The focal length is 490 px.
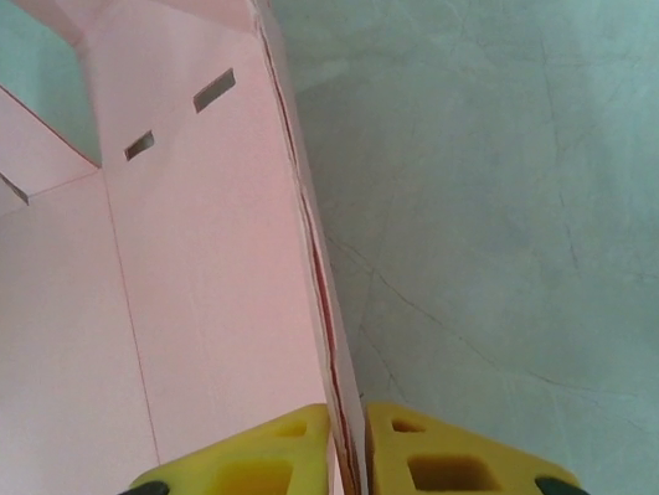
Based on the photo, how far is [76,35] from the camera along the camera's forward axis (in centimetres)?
18.7

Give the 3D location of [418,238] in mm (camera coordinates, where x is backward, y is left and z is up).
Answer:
(-144, -27, 3)

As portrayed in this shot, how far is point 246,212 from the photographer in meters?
0.158

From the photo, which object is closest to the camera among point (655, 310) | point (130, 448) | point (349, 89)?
point (655, 310)

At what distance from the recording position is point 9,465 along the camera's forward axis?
0.674ft

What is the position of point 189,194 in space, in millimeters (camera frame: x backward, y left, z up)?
(-168, 48, 18)

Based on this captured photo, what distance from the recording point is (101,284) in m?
0.184

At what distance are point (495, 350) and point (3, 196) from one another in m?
0.199

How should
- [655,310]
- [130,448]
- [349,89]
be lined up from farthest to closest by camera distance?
[130,448] → [349,89] → [655,310]

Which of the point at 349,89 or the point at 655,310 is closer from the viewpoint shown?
the point at 655,310

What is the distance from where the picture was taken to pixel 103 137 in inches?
7.23

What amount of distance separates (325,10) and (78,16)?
0.099 metres

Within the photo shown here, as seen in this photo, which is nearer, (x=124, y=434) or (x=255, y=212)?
(x=255, y=212)

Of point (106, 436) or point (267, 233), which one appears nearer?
point (267, 233)

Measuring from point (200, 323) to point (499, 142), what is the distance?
0.366ft

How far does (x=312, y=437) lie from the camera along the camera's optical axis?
0.076 m

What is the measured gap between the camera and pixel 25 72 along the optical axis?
0.199m

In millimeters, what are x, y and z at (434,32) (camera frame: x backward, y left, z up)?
(-142, -31, 63)

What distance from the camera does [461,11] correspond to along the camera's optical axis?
0.139 metres

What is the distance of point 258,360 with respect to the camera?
0.157 meters

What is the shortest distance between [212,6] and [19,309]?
0.144 metres

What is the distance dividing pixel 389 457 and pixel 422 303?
3.09 inches
